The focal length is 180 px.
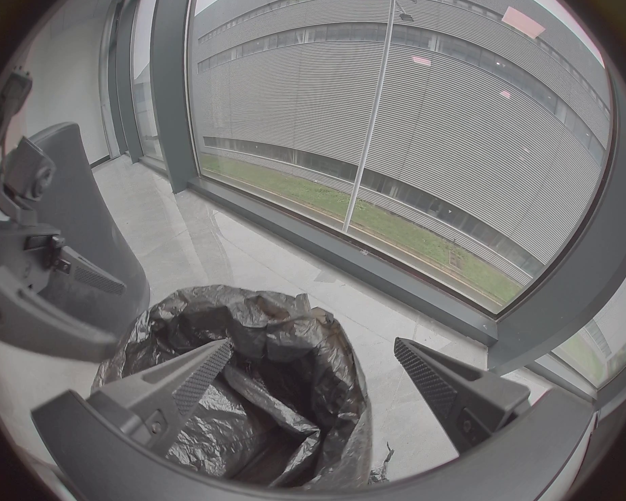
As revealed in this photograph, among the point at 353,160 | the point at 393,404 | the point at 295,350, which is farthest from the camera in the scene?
the point at 353,160

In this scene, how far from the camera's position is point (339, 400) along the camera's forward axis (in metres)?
0.10

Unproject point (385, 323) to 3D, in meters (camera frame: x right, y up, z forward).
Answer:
(0.181, -0.179, 0.399)

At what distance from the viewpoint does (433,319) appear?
41.1 cm

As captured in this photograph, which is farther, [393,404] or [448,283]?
[448,283]

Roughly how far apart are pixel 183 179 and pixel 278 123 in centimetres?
65.2

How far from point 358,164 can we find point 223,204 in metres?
0.56

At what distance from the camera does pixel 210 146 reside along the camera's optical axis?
667mm

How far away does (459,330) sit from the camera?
37.8 centimetres

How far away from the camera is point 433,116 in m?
0.27

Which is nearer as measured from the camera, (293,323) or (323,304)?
(293,323)

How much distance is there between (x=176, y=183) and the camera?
743mm

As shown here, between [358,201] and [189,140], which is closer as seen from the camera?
[358,201]

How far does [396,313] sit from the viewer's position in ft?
1.38

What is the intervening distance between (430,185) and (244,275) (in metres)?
0.52

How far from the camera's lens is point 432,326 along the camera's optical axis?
0.40m

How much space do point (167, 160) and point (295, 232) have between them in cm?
76.8

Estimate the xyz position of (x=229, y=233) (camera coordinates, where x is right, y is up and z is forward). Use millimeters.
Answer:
(-290, 59, 573)

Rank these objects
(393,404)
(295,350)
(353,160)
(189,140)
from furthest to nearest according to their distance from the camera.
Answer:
(189,140), (353,160), (393,404), (295,350)

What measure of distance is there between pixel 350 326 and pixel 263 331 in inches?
12.08

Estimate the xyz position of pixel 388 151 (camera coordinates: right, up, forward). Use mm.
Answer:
(176, 230, 362)

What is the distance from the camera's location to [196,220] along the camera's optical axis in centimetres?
61.2

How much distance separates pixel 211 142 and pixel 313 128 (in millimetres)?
536
